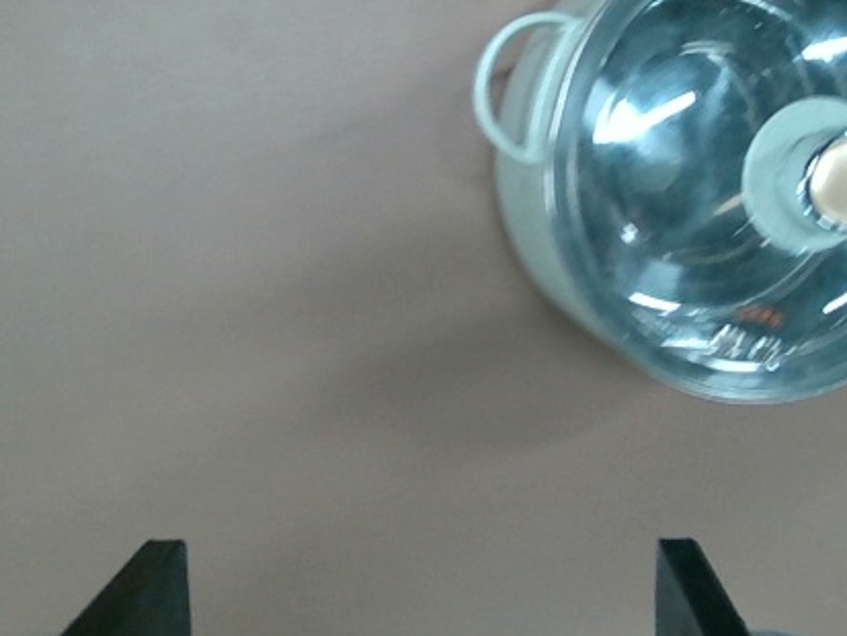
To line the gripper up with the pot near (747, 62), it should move 158 mm to the right and 144 mm up.
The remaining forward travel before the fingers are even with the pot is 279 mm.
